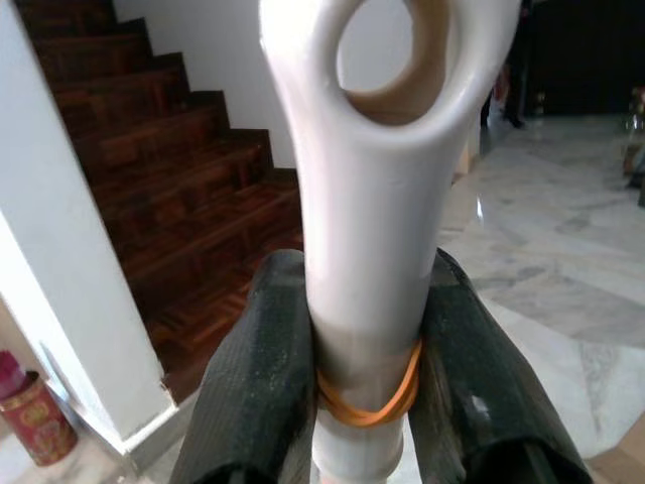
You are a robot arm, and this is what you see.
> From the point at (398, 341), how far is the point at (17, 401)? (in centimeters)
Estimated: 122.5 centimeters.
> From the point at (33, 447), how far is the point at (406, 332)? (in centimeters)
Estimated: 131.8 centimeters.
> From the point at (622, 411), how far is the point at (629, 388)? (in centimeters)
Estimated: 8.3 centimeters.
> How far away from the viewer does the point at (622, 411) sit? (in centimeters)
Somewhere near 95.3 centimeters.
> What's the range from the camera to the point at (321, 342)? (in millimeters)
Somewhere near 68 millimeters.
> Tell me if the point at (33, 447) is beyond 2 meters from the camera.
No
